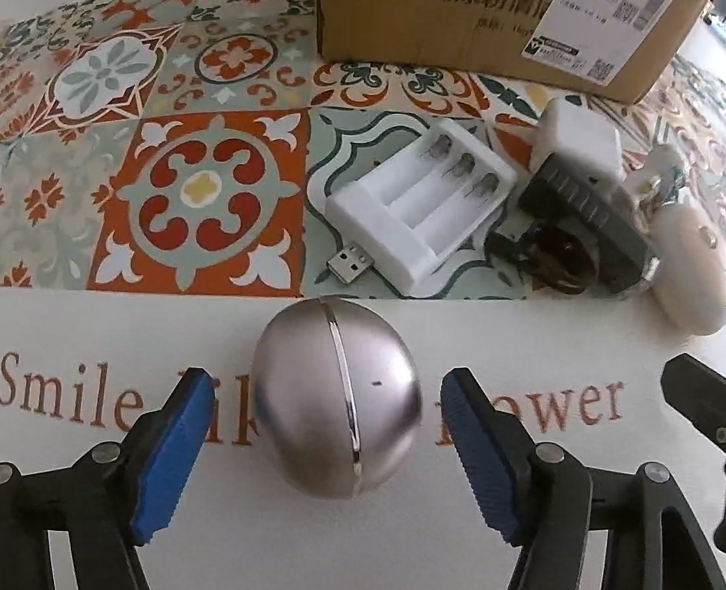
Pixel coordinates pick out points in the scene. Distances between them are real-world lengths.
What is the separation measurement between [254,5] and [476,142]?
0.19 metres

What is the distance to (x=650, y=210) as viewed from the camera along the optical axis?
0.541 feet

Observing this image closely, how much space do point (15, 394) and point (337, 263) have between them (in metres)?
0.15

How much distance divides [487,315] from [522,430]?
0.07 meters

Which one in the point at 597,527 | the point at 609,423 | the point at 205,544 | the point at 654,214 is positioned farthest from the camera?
the point at 654,214

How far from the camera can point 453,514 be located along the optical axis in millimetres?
126

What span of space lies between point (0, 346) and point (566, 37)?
33.6cm

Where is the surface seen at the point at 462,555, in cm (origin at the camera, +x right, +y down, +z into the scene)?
(3.8, 9.5, 12.1)

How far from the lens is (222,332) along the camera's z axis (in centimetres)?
14.2

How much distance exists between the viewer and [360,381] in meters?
0.11

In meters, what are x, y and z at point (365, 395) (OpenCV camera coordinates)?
(0.001, 0.028, 0.111)

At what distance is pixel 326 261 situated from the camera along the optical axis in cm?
15.6

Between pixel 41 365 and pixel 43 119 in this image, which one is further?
pixel 43 119

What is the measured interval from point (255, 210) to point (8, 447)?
0.16 meters

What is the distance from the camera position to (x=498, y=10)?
162 millimetres

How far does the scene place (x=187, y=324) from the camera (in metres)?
0.14

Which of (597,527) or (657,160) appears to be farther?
(657,160)

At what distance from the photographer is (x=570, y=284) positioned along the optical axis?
0.508 feet

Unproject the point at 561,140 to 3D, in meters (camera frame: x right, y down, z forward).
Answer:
(0.093, -0.069, 0.157)

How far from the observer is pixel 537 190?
15.5 cm

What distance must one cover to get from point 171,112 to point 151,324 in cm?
11.7

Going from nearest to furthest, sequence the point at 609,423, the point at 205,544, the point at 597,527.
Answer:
the point at 597,527 → the point at 205,544 → the point at 609,423

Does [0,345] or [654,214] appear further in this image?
[654,214]
